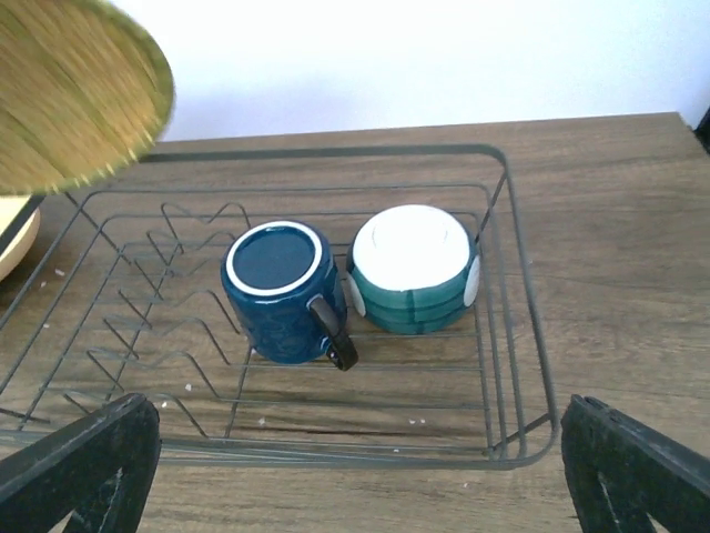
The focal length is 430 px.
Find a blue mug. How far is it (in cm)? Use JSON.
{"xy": [277, 283], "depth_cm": 30.1}
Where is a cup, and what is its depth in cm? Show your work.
Position in the image: (413, 261)
Opposite edges: (347, 269), (479, 269)
Span in the image = 479 − 347 = 132 px
Real span ≈ 10.5 cm
Depth = focal length × real span / span in the image = 430 × 10.5 / 132 = 34.2 cm
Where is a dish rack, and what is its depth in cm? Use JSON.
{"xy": [521, 322], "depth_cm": 37.8}
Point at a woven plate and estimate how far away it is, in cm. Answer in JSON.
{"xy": [72, 94], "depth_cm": 28.1}
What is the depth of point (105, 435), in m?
0.08
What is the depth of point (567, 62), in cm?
49.7
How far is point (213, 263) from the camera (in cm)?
45.9
